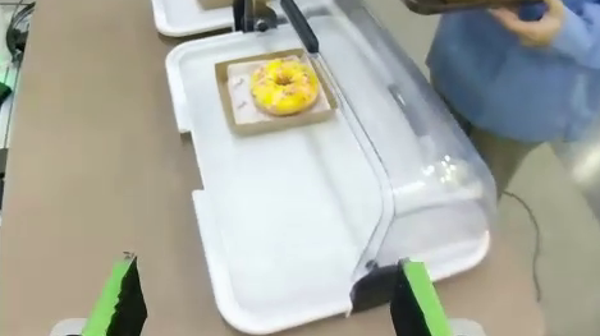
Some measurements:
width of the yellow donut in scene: 4in
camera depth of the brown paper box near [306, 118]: 24in
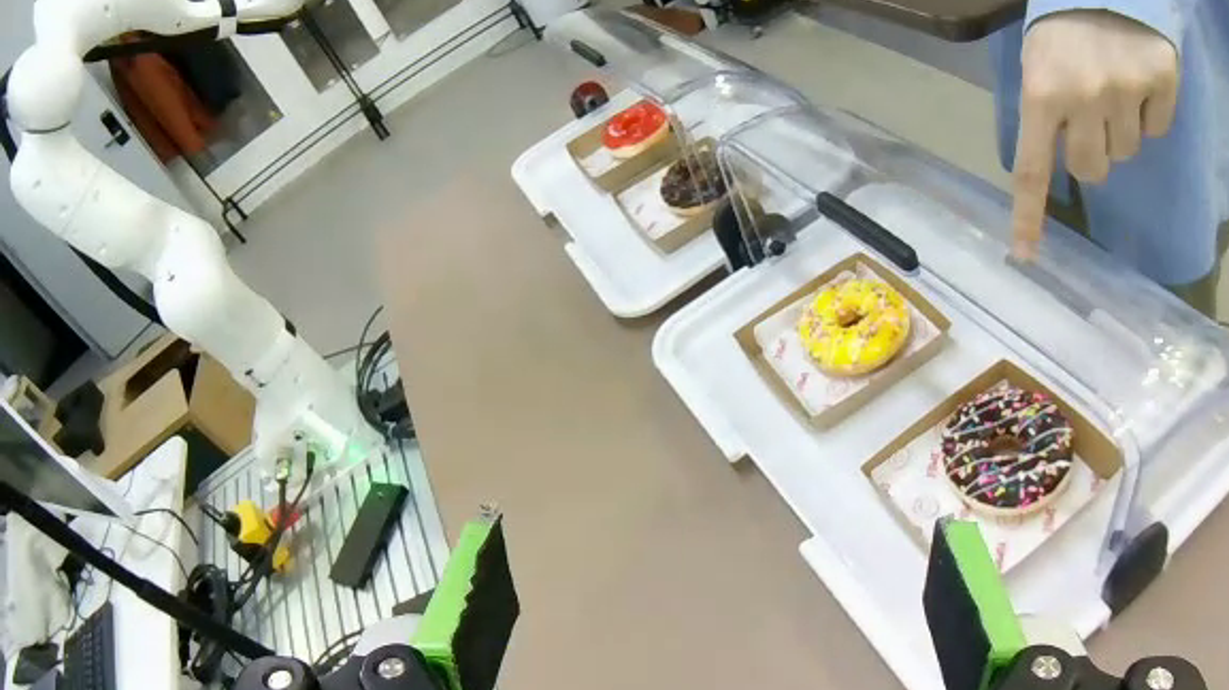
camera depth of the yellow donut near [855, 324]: 25in
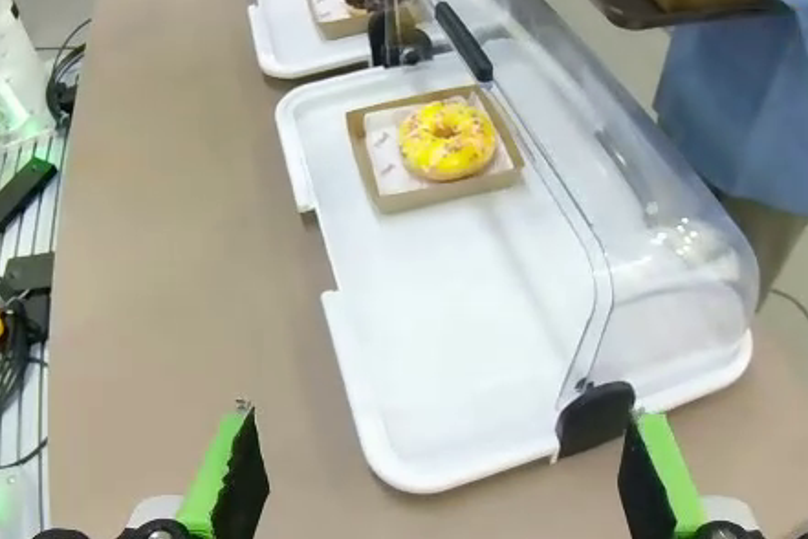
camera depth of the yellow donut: 25in
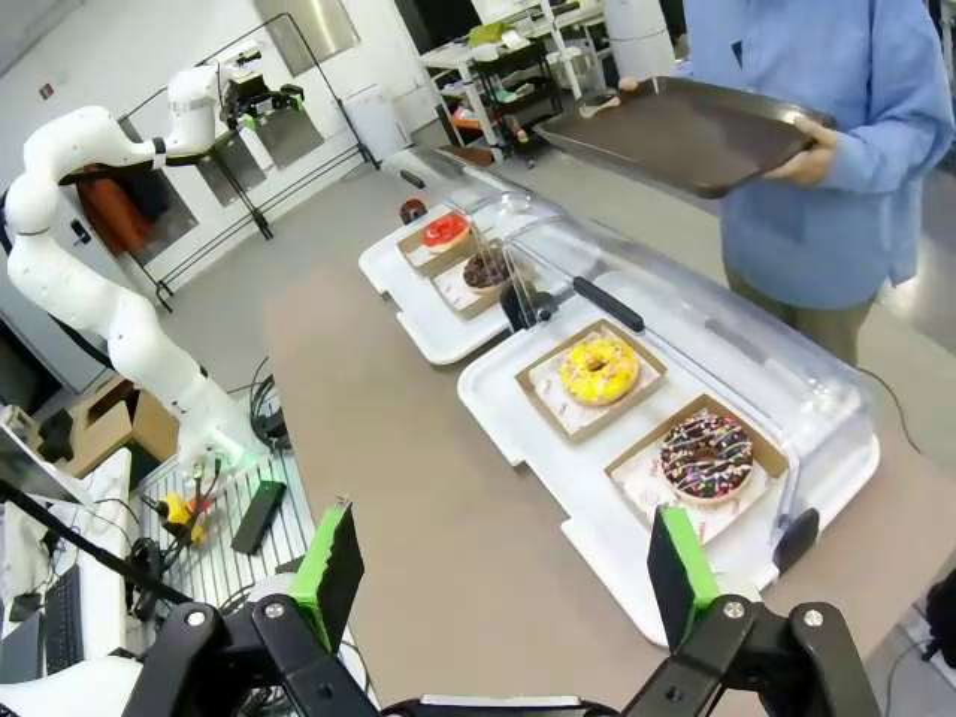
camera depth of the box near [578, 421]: 25in
